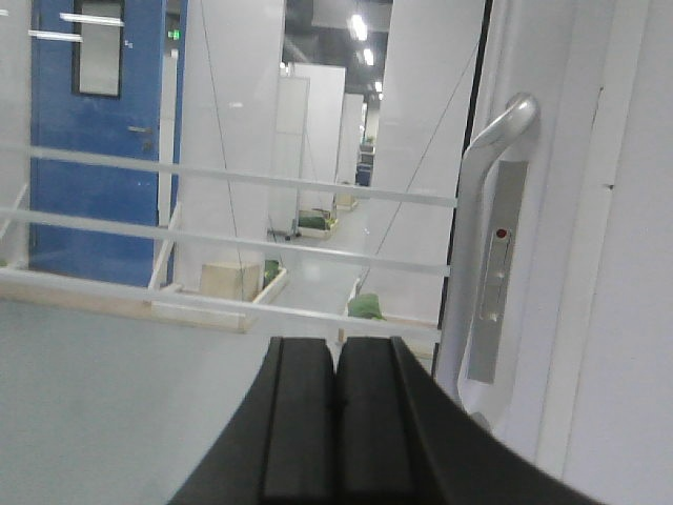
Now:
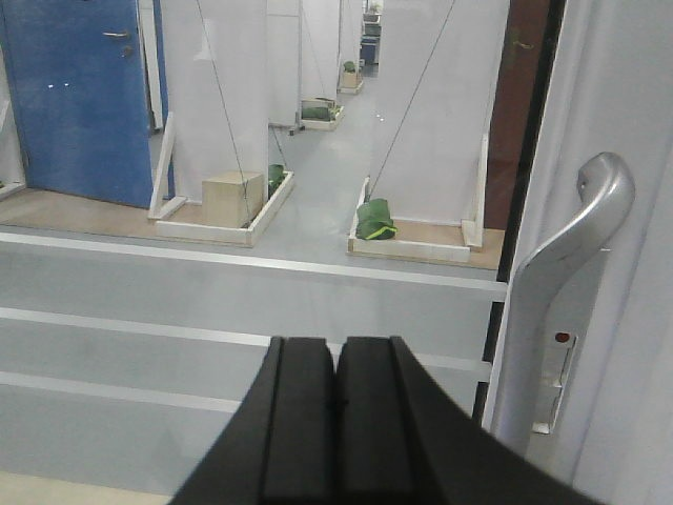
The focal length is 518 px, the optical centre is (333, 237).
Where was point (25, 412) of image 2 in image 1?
[81, 314]
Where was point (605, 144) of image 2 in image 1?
[518, 90]
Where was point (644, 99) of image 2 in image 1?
[540, 60]
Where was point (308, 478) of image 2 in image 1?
on the gripper
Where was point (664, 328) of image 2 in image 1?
[571, 225]
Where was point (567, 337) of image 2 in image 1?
[503, 234]
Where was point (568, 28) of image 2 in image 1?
[491, 18]
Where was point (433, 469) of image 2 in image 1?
on the gripper
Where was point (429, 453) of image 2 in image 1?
on the gripper
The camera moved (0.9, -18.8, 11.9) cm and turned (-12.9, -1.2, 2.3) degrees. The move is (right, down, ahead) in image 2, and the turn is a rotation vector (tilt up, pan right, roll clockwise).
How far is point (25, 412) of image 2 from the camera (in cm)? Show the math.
Same point in image 1: (81, 314)
Lens distortion: small
With the camera's turn undone = (81, 314) rotated by (12.9, 1.2, -2.3) degrees = (98, 206)
Disparity in y = 206 − 412 = -206 px
Pixels from centre = 206 − 237 = -31 px
Depth = (focal length × move down − pixels from centre × move ahead) ÷ disparity = (518 × (-18.8) − (-31) × 11.9) ÷ (-206) = (-9738.4 − (-368.9)) ÷ (-206) = -9369.5 ÷ (-206) = 45.5 cm
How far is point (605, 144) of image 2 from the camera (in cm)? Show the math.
Same point in image 1: (518, 90)
Lens distortion: small
With the camera's turn undone = (518, 90) rotated by (12.9, 1.2, -2.3) degrees = (540, -58)
Disparity in y = -58 − 144 = -202 px
Pixels from centre = -58 − 237 = -295 px
Depth = (focal length × move down − pixels from centre × move ahead) ÷ disparity = (518 × (-18.8) − (-295) × 11.9) ÷ (-202) = (-9738.4 − (-3510.5)) ÷ (-202) = -6227.9 ÷ (-202) = 30.8 cm
